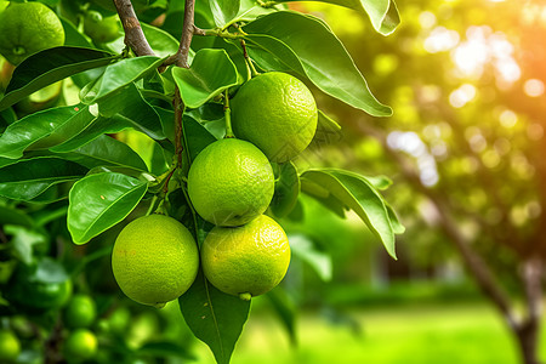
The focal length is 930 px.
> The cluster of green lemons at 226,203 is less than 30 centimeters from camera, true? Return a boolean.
false
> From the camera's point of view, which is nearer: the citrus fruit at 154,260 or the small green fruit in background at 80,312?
the citrus fruit
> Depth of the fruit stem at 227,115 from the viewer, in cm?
60.3 centimeters
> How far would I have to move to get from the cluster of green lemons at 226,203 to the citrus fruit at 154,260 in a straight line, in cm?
5.8 centimeters
